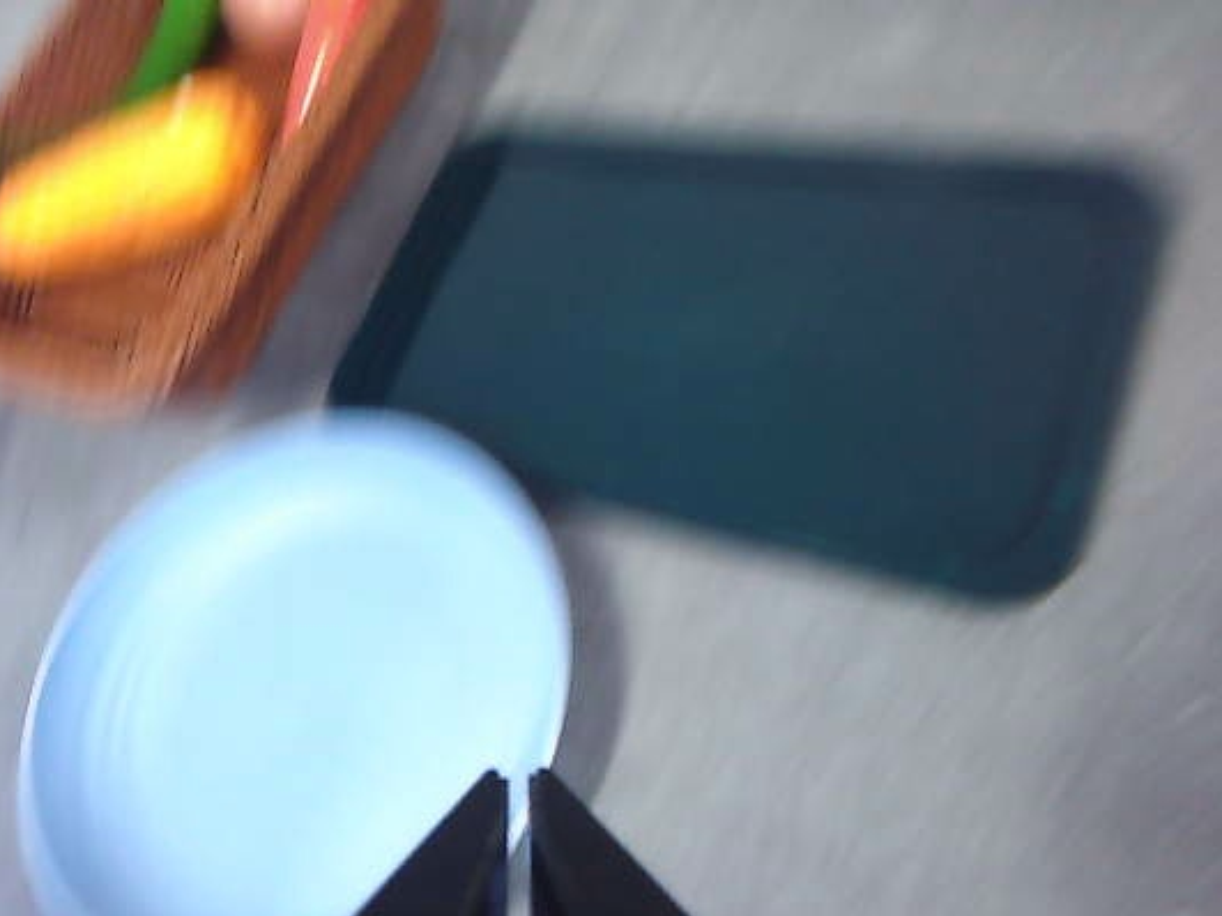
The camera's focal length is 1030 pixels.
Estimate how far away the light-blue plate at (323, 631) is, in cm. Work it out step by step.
Physical size ≈ 21.4 cm
Edges: (23, 854), (546, 536)
Apparent size = √((546 - 23)² + (854 - 536)²) = 612 px
Depth = focal length × physical size / apparent size = 1030 × 21.4 / 612 = 36.0 cm
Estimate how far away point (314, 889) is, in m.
0.331
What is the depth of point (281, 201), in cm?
38.7
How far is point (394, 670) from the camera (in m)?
0.355
